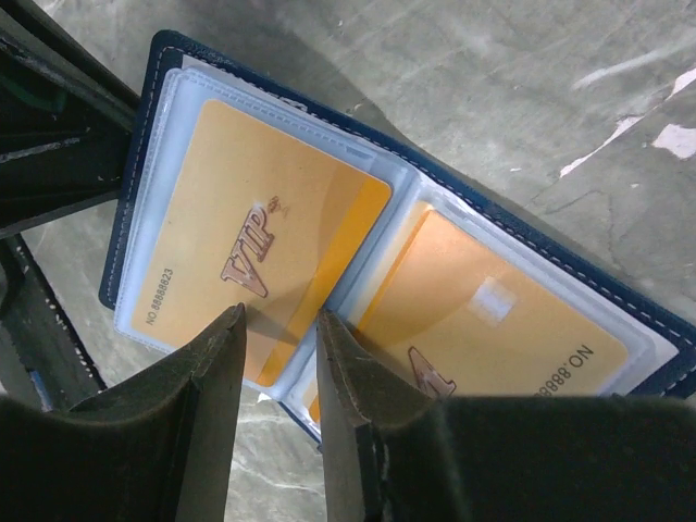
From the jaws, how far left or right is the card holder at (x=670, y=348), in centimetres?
Right 8.4 cm
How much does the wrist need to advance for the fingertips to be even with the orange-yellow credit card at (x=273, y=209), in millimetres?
Roughly 16 mm
